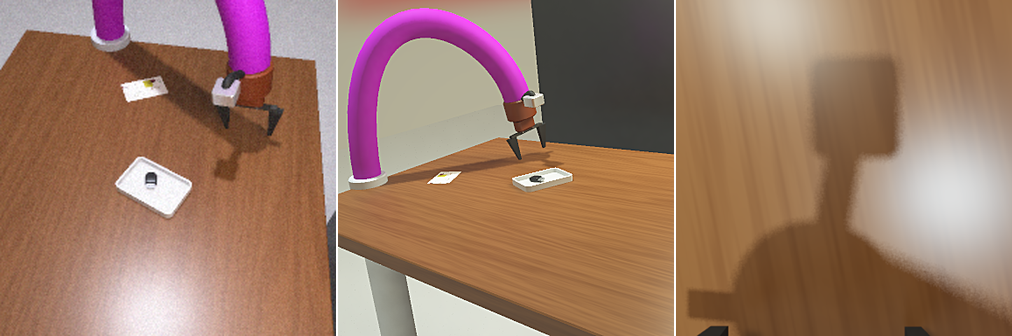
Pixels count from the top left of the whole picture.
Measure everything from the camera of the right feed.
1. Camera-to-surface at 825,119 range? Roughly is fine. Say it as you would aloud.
Fourteen centimetres.
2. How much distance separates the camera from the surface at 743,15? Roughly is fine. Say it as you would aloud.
Fifteen centimetres.
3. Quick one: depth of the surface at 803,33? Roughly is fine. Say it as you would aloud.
Fourteen centimetres.
